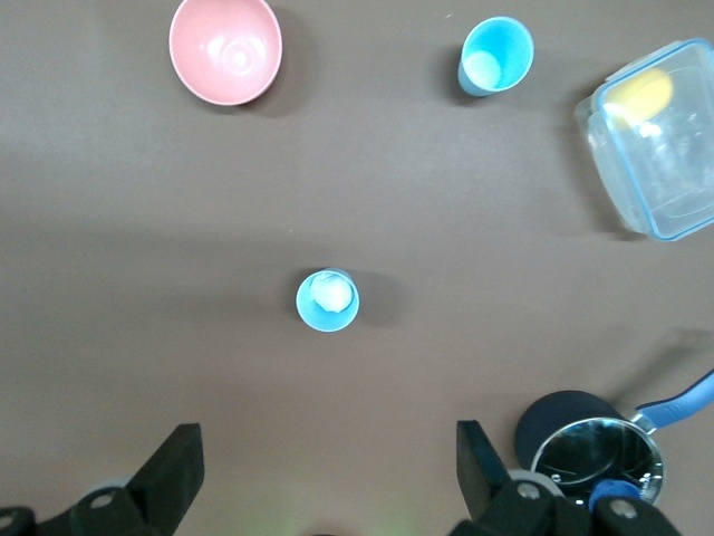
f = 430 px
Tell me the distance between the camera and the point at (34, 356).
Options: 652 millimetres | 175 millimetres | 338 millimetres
652 millimetres
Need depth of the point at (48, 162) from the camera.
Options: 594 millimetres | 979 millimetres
594 millimetres
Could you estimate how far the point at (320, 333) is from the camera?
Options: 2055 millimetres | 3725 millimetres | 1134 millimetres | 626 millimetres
626 millimetres
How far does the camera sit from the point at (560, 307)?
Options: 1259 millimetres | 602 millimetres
602 millimetres
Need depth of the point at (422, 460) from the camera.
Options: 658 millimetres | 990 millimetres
658 millimetres
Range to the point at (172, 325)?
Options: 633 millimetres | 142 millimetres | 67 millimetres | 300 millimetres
633 millimetres
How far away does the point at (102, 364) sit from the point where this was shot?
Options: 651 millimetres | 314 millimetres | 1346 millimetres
651 millimetres
